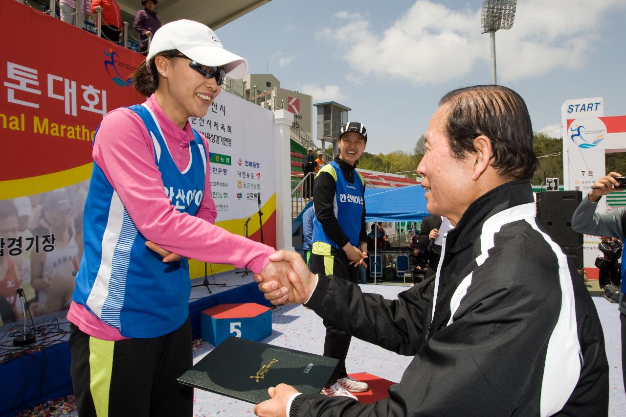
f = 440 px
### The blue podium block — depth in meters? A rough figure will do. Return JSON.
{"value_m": 2.9}

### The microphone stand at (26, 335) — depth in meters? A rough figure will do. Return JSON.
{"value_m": 2.2}

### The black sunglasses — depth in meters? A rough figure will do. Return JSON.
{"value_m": 1.3}

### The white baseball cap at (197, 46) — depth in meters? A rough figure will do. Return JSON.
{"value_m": 1.2}

